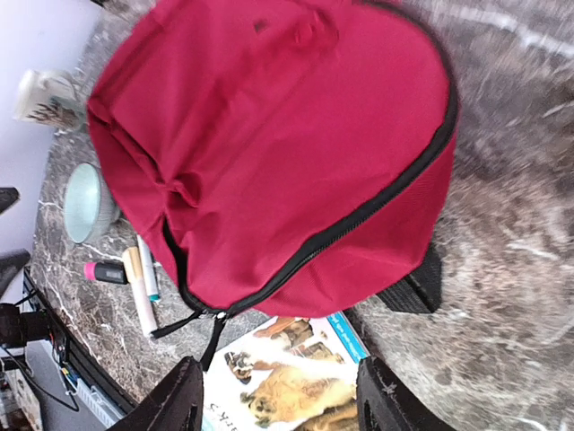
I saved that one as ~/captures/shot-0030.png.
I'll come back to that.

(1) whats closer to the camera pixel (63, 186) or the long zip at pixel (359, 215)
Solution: long zip at pixel (359, 215)
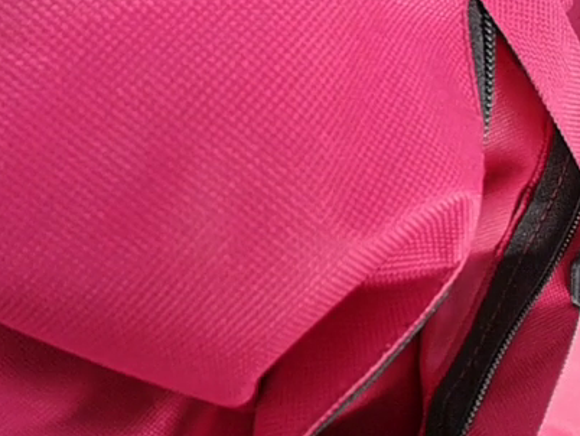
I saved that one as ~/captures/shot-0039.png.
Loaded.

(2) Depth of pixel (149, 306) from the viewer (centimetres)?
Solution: 7.9
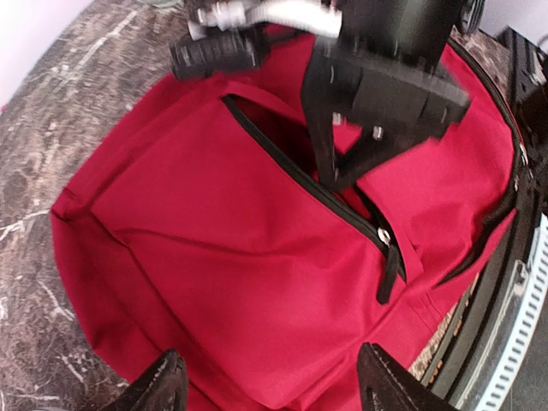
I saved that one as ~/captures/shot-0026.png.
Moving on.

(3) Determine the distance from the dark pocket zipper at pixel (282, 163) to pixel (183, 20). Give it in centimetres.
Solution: 30.7
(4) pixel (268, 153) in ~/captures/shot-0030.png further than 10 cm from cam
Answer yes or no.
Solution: yes
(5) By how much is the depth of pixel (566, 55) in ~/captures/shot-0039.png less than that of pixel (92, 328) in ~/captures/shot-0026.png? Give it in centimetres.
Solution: 9.9
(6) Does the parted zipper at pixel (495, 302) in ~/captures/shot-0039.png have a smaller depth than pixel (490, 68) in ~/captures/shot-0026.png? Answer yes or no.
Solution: yes
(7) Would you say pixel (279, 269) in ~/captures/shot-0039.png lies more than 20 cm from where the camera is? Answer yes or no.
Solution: no
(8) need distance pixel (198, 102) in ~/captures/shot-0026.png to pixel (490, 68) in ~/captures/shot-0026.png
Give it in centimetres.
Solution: 39.9
